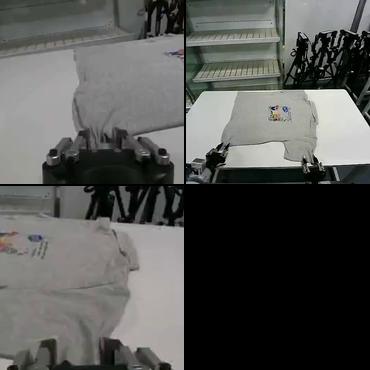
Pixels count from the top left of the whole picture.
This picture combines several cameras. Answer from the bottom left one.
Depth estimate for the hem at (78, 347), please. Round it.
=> 0.23m, roughly.
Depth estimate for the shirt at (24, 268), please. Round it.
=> 0.38m, roughly.
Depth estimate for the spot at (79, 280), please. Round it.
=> 0.36m, roughly.
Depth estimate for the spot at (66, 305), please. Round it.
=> 0.29m, roughly.
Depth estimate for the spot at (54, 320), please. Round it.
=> 0.26m, roughly.
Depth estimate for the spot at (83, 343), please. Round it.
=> 0.24m, roughly.
